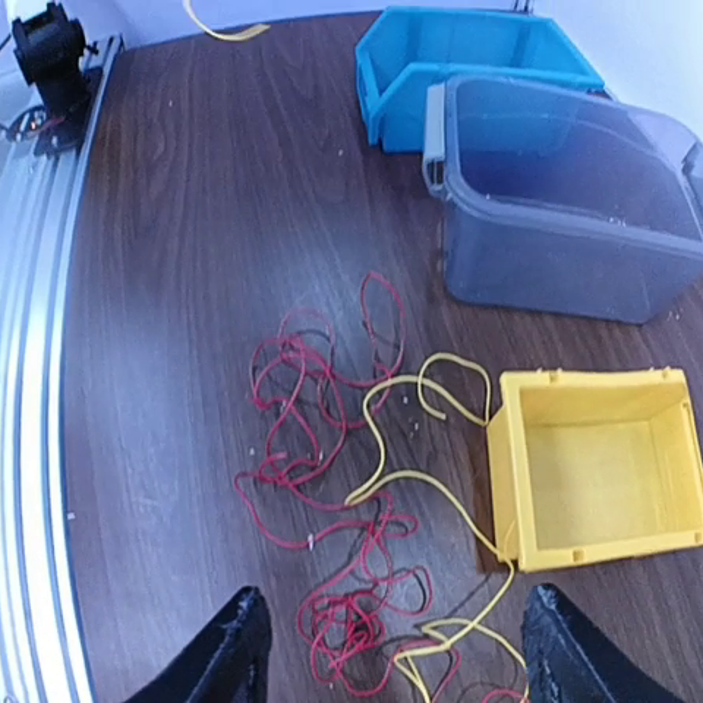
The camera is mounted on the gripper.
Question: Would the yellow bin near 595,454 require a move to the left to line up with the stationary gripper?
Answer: Yes.

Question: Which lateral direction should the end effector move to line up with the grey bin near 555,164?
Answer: right

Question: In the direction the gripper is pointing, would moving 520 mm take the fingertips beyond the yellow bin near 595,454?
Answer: Yes.

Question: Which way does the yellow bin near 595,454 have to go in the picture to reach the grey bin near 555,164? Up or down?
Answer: up

